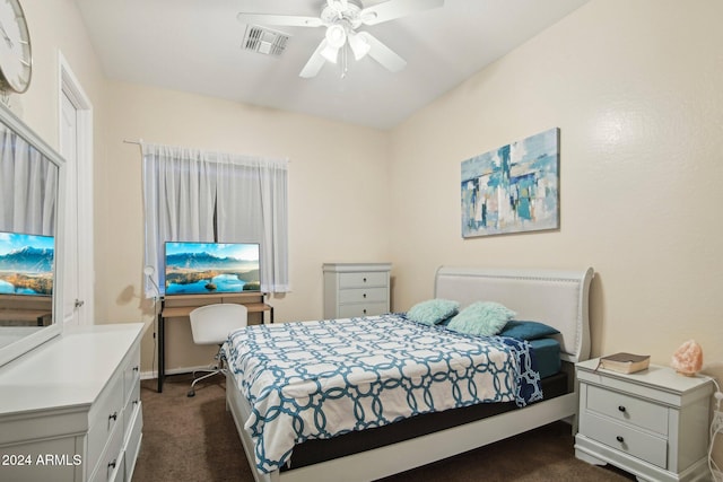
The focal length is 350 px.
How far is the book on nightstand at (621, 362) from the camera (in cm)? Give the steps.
Edge pixels: (599, 359), (649, 366)
True size ≈ 28.2 cm
Apparent size = sqrt((649 - 599)^2 + (366 - 359)^2) = 50 px
Distance = focal length * true size / apparent size = 350 * 28.2 / 50 = 197.4 cm
